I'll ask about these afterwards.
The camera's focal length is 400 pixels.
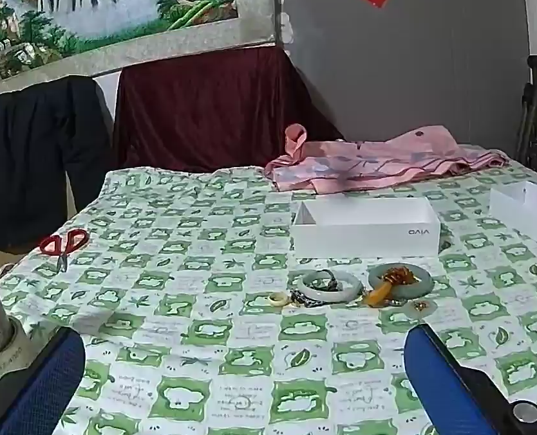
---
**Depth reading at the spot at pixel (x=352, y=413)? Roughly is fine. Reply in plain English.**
The z-distance from the camera to the spot at pixel (x=352, y=413) is 26 centimetres.

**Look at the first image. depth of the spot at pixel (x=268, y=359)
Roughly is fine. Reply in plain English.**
Relative to the camera, the spot at pixel (x=268, y=359) sits at a depth of 33 centimetres.

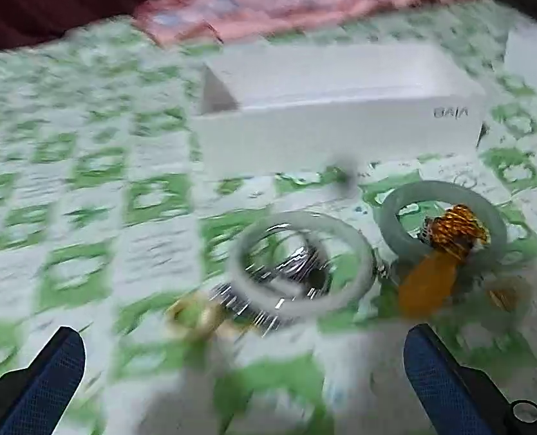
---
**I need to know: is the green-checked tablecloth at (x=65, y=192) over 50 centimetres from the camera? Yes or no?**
no

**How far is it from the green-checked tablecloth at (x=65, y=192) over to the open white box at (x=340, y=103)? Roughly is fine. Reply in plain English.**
The 3D distance between the green-checked tablecloth at (x=65, y=192) and the open white box at (x=340, y=103) comes to 19 centimetres.

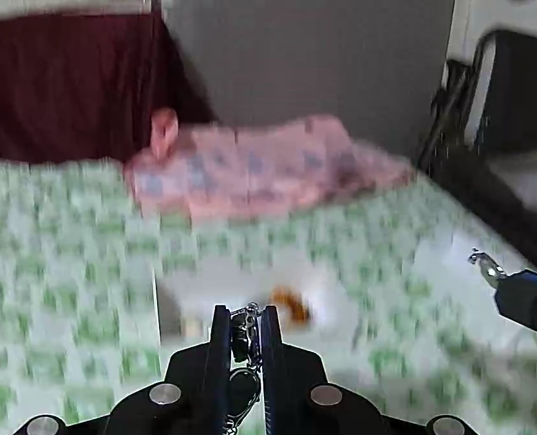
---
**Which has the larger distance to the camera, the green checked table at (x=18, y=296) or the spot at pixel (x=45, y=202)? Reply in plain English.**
Of the two, the green checked table at (x=18, y=296) and the spot at pixel (x=45, y=202), the farther is the spot at pixel (x=45, y=202).

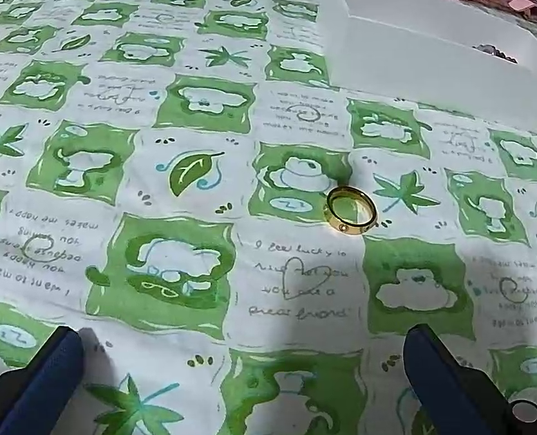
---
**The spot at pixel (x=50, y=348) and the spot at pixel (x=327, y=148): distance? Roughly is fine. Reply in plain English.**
The spot at pixel (x=50, y=348) and the spot at pixel (x=327, y=148) are 14 centimetres apart.

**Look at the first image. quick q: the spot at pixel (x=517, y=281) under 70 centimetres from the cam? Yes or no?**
yes

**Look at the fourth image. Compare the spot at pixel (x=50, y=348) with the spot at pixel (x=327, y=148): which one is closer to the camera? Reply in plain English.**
Between the spot at pixel (x=327, y=148) and the spot at pixel (x=50, y=348), the nearer to the camera turns out to be the spot at pixel (x=50, y=348).

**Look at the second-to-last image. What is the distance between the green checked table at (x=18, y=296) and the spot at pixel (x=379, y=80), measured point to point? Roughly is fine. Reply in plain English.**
The segment joining the green checked table at (x=18, y=296) and the spot at pixel (x=379, y=80) has a length of 94 centimetres.

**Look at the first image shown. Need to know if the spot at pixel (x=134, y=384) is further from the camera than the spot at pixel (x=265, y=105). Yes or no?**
no

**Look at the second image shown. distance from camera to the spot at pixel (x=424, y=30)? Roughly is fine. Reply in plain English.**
The spot at pixel (x=424, y=30) has a depth from the camera of 37 centimetres.

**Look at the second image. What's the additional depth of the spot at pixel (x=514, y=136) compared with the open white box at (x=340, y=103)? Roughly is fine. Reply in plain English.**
Seen from the camera, the spot at pixel (x=514, y=136) lies further off than the open white box at (x=340, y=103) by about 3 centimetres.

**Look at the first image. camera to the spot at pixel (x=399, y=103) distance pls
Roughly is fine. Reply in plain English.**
Relative to the camera, the spot at pixel (x=399, y=103) sits at a depth of 106 centimetres.

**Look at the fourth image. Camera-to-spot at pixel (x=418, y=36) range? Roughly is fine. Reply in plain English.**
The range from the camera to the spot at pixel (x=418, y=36) is 19 centimetres.

